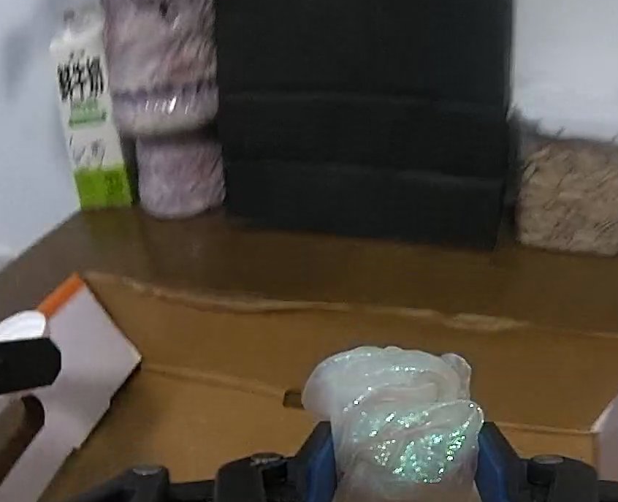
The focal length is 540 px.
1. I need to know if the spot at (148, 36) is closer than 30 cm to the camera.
no
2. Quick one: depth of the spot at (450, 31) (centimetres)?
37.5
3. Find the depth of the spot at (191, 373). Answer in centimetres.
33.0
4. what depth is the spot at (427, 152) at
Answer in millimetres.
427
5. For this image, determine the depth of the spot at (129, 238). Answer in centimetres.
53.4
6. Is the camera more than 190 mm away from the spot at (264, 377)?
yes
